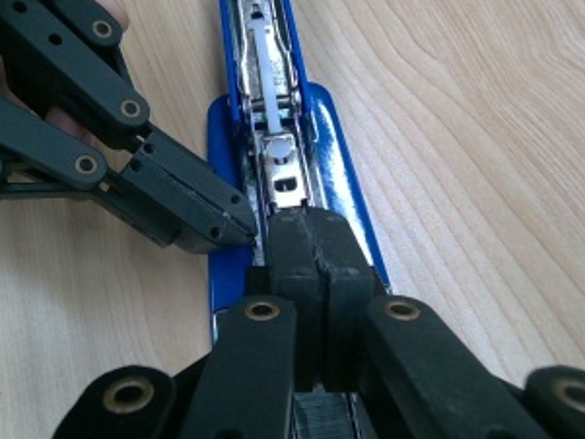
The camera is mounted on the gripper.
Let me know the depth of the spot at (570, 146). Measure in meters. Number only. 0.162
How far is the spot at (414, 121) from me, looking through this camera, in meters? Number only. 0.168
Relative to the spot at (57, 43), how far back does the spot at (358, 72) sit, in meters? Number only. 0.075
the camera and the spot at (368, 381) less than 0.06 m apart? Yes or no? no
Tell me which of the spot at (137, 202) and the spot at (447, 24) is more distant from the lens. spot at (447, 24)
